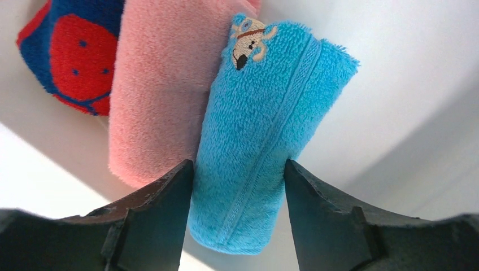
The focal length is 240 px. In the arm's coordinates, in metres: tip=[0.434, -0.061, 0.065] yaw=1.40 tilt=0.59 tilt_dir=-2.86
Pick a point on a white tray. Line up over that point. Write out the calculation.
White tray: pixel (395, 85)
Where the gripper would land: (238, 163)
Error right in the image ≈ 0.091 m
Error up in the image ≈ 0.043 m
Image right, in the arm's axes = (cos(yaw), sin(yaw)) = (cos(1.40), sin(1.40)) = (0.170, 0.985)
Image up, in the arm's axes = (-sin(yaw), cos(yaw)) = (-0.985, 0.170)
Move = error right · image right + error up · image up = 0.091 · (0.170, 0.985) + 0.043 · (-0.985, 0.170) = (-0.027, 0.097) m
New position = tip + move = (0.434, -0.061) + (-0.027, 0.097) = (0.407, 0.036) m
Length of the move = √((-0.027)² + 0.097²) = 0.101 m
Lined up to begin with (within 0.02 m)? 0.101 ≥ 0.02, so no
